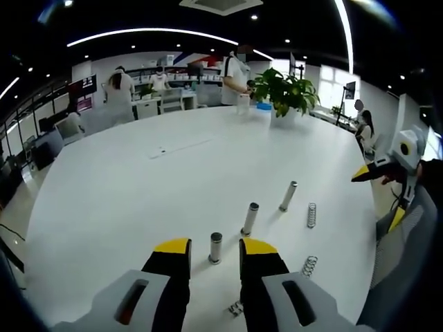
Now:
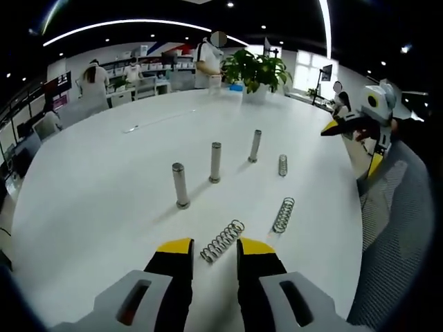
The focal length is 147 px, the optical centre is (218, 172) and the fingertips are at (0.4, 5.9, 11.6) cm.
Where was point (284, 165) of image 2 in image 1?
[312, 215]
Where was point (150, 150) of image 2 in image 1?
[179, 186]
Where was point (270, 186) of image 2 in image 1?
[298, 240]
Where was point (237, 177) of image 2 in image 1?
[268, 229]
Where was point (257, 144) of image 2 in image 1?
[291, 195]
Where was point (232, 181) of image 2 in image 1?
[262, 234]
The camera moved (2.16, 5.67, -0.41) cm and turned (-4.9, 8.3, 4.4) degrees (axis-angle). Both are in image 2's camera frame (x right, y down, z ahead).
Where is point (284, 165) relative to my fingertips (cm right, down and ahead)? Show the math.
Same point in image 1: (312, 215)
Lens distortion: too large to triangulate
Estimated depth ≈ 24.5 cm
Right of the camera ≈ 11.9 cm
Down from the camera ≈ -1.2 cm
Offset = (right, down, depth) − fingertips = (11.9, -1.2, 24.5) − (0.4, 5.9, 11.6) = (11.5, -7.1, 12.9) cm
Between the fingers? no
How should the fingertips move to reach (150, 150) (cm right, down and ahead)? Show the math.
Same point in image 1: (179, 186)
Lens distortion: too large to triangulate
Estimated depth ≈ 27.4 cm
Right of the camera ≈ -13.8 cm
Down from the camera ≈ -4.4 cm
Offset = (right, down, depth) − fingertips = (-13.8, -4.4, 27.4) − (0.4, 5.9, 11.6) = (-14.2, -10.3, 15.8) cm
Between the fingers? no
